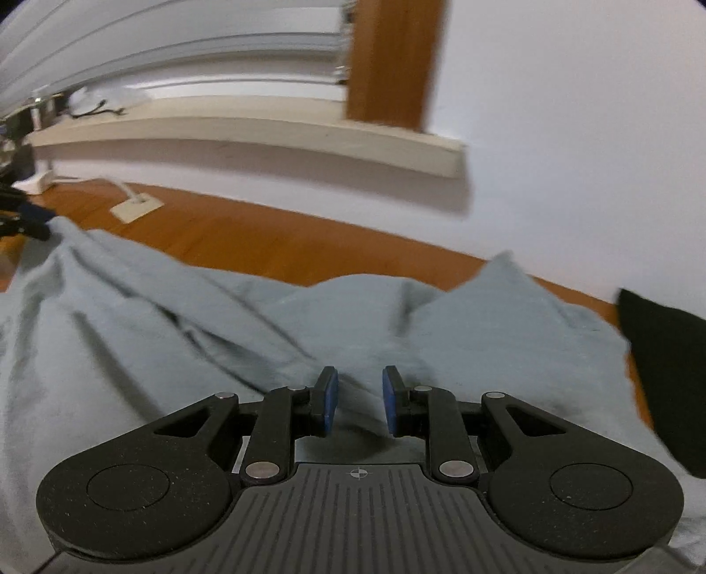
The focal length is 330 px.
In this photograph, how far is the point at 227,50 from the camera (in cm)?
30.8

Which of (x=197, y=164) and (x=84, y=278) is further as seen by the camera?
(x=197, y=164)

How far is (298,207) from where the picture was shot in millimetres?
352

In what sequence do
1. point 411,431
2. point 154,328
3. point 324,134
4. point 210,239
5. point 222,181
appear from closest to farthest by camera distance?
1. point 411,431
2. point 154,328
3. point 324,134
4. point 210,239
5. point 222,181

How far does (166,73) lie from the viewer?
355mm

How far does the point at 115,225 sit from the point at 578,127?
0.49 meters

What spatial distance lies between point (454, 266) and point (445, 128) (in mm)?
132

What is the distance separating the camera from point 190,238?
0.30m

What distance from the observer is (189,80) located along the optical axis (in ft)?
1.19

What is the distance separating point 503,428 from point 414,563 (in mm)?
44

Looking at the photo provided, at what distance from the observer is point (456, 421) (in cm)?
7.7

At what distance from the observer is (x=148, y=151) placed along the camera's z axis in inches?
13.88

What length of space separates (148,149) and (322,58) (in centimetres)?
26.0

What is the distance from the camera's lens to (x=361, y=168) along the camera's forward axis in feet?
1.01

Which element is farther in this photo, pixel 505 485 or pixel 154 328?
pixel 154 328

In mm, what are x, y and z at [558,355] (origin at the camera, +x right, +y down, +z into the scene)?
(137, 39, 200)

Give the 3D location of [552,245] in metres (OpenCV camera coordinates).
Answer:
(0.196, -0.056, 0.297)

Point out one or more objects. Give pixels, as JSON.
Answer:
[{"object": "black cloth", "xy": [662, 375]}, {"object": "garment", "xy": [177, 331]}]
